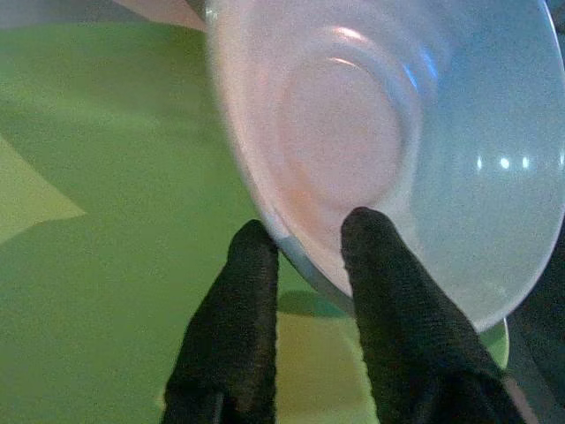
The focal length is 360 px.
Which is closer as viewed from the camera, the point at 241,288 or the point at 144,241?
the point at 241,288

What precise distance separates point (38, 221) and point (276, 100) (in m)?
0.09

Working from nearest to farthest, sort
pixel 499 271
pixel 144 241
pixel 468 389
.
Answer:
pixel 468 389
pixel 144 241
pixel 499 271

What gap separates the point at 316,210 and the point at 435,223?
0.202 ft

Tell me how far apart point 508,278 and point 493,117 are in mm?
75

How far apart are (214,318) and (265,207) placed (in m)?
0.03

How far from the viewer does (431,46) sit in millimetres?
163

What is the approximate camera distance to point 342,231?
92 millimetres

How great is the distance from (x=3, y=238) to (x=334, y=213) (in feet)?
0.36

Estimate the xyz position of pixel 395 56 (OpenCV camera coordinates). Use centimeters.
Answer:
(5.1, -7.2, 16.2)

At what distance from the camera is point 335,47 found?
149mm

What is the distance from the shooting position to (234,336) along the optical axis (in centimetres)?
6.2

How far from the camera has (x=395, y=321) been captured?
6.4 centimetres

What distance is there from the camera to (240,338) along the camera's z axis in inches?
2.42

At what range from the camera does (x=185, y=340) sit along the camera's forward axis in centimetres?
6.3

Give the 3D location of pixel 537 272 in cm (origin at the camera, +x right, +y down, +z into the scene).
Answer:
(9.8, 2.2, 13.7)

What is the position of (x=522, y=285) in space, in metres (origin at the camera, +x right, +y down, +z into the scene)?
(0.090, 0.027, 0.134)

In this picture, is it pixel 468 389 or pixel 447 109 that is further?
pixel 447 109

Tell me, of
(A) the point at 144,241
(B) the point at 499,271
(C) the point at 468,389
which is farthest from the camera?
(B) the point at 499,271

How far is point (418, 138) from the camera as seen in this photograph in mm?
168

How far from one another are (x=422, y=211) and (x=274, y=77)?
0.09 metres

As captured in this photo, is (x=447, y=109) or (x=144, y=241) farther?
(x=447, y=109)

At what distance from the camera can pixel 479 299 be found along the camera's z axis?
136 mm
